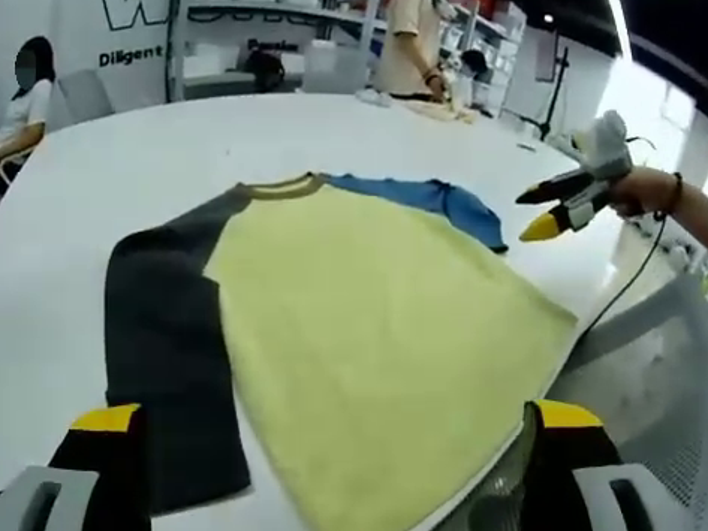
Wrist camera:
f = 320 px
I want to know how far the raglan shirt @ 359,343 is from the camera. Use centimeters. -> 25.8
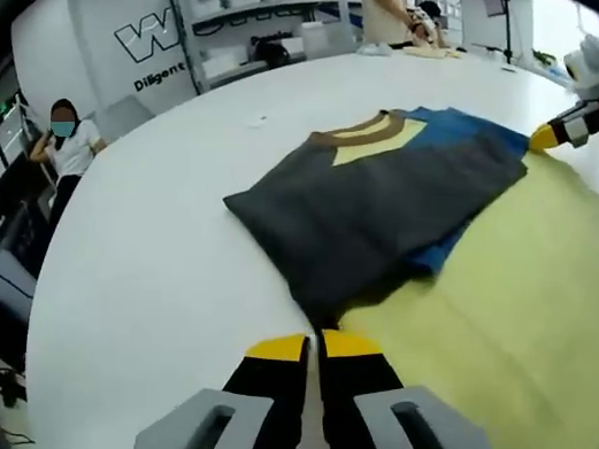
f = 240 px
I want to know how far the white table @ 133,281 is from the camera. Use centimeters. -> 17.9
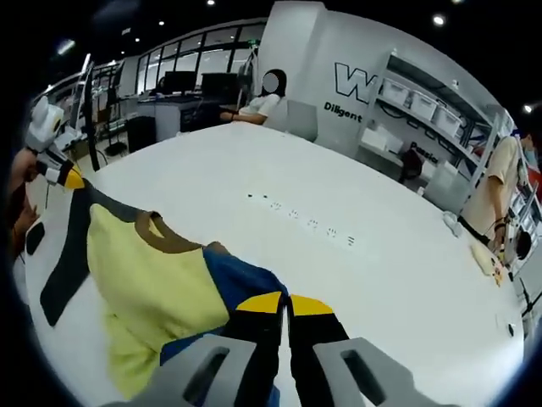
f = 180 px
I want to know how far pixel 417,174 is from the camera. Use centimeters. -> 139.8
